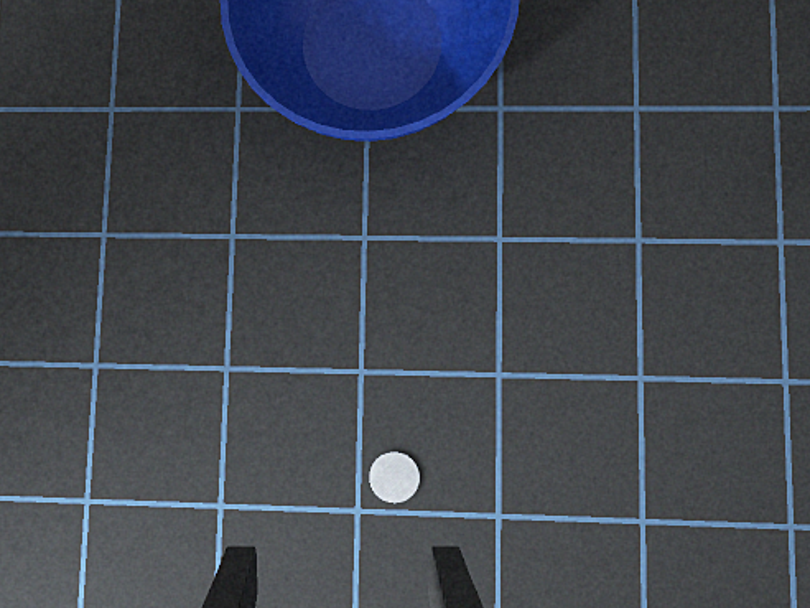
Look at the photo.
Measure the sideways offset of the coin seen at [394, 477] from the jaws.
Right 20mm.
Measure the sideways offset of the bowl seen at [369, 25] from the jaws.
Right 12mm.
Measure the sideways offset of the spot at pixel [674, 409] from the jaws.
Right 136mm.
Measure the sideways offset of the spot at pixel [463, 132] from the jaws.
Right 52mm.
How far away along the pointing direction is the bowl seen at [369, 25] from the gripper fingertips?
Approx. 194mm.
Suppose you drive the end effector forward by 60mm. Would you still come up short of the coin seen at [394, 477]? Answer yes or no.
Yes.
